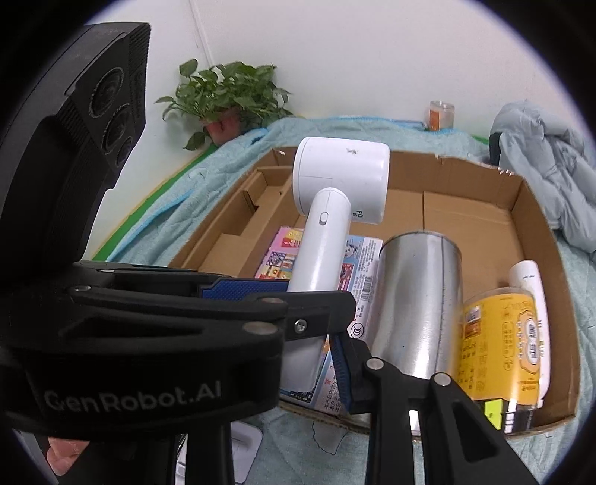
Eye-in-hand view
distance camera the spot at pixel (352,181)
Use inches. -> 5.4 in
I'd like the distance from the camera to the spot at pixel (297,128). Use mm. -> 703 mm
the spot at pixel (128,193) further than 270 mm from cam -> yes
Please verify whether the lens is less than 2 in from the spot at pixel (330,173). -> no
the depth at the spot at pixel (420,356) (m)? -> 0.117 m
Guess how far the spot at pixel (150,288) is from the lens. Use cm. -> 8.7 cm
